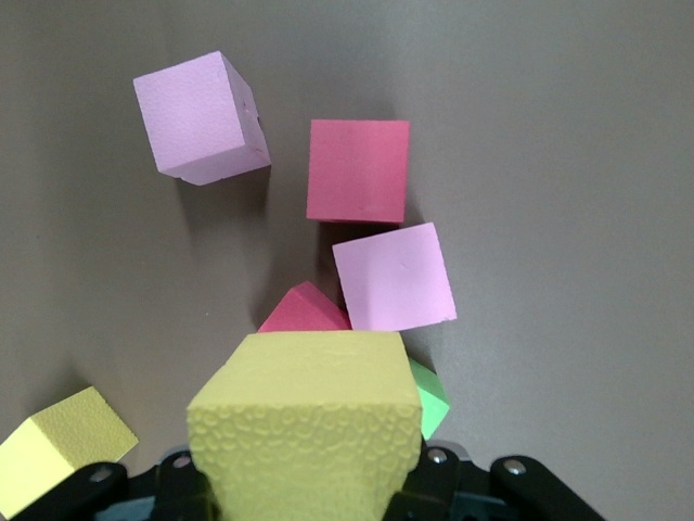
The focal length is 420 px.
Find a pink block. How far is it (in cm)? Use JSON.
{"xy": [198, 109], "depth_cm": 25.6}
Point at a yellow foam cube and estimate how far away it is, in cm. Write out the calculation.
Pixel: (305, 428)
Edges: (188, 426), (420, 426)
Size in pixels = 420 - 188 = 232 px
Real size ≈ 5.9 cm
Distance from the camera = focal length × real size / size in pixels = 420 × 5.9 / 232 = 10.7 cm
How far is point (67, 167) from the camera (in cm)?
32.9
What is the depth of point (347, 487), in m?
0.109
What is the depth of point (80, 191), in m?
0.329
